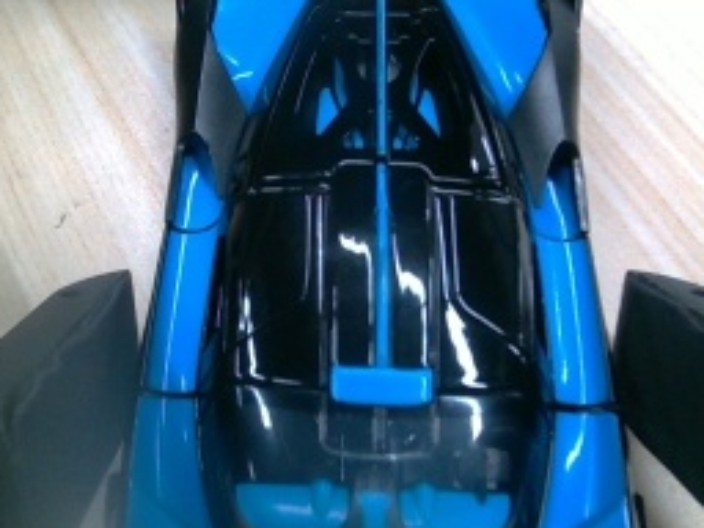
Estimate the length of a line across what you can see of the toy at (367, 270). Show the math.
Real size ~ 5.5 cm
Edge pixels: (166, 270), (589, 270)
Apparent size = 589 - 166 = 423 px
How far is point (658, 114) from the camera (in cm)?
12.2
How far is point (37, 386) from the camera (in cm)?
6.1
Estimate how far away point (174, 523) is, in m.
0.072
